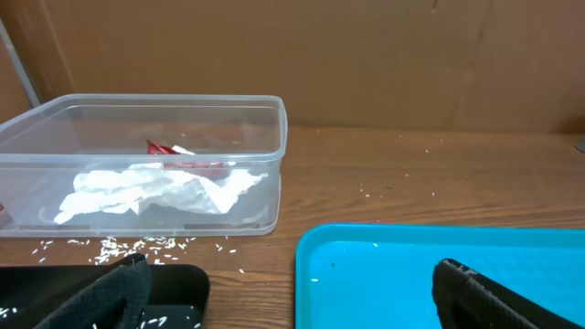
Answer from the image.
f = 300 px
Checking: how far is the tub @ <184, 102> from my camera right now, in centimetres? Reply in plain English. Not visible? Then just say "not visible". I'd say 43.4cm.
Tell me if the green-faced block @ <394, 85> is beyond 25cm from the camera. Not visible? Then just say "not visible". not visible
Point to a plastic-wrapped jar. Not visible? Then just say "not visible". not visible
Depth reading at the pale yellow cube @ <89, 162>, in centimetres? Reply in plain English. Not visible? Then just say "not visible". not visible
